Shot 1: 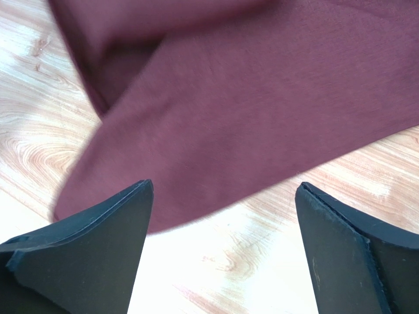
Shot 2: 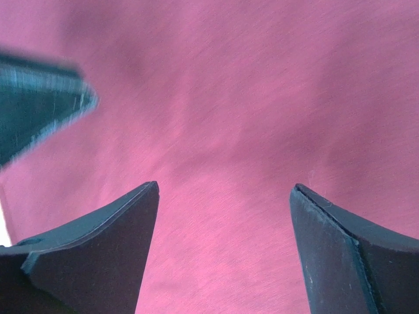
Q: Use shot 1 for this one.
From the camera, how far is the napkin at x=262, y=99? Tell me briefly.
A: Roughly 30.4 centimeters.
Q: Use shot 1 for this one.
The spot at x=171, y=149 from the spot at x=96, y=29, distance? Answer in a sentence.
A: It's about 19.0 centimeters.
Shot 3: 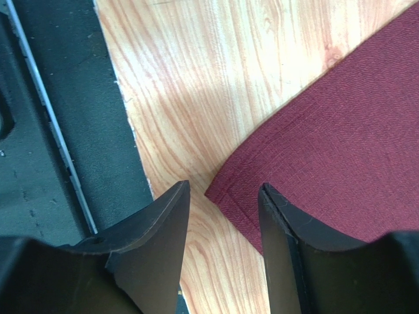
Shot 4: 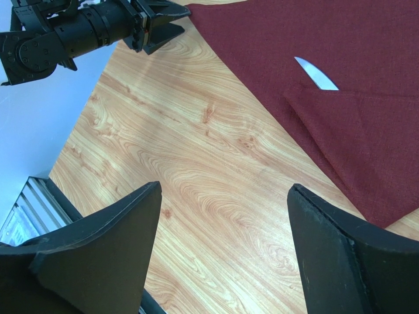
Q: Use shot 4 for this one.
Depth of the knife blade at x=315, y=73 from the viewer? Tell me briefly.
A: Close to 36.6 centimeters.
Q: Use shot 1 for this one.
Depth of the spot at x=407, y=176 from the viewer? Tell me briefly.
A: Approximately 26.3 centimeters.
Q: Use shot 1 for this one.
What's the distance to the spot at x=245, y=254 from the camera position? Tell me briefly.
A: Around 26.3 centimeters.
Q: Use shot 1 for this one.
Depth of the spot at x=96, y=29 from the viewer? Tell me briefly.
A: Around 35.6 centimeters.
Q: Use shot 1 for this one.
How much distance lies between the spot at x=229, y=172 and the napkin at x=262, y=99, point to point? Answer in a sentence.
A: I get 8.9 centimeters.
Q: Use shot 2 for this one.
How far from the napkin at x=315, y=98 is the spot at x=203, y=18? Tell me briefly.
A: Estimated: 9.3 centimeters.
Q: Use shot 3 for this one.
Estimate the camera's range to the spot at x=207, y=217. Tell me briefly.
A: 16.3 centimeters, roughly.
